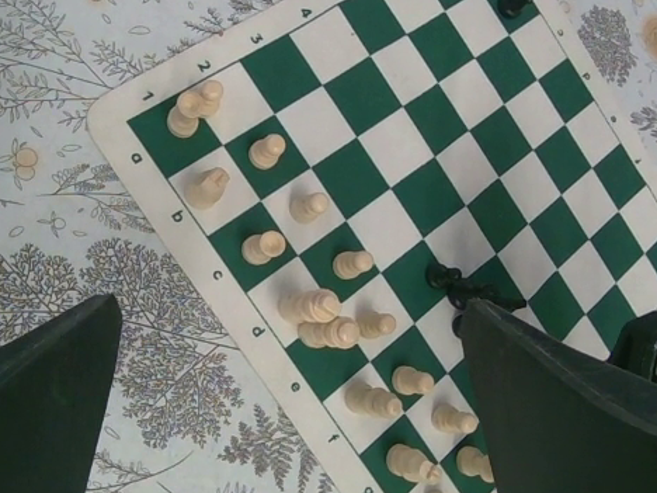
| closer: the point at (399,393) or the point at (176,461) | The point at (176,461). |
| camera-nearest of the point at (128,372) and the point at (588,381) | The point at (588,381). |
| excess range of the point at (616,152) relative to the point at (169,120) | 132 mm. |
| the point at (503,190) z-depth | 402 mm. |
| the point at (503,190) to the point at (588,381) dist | 322 mm. |
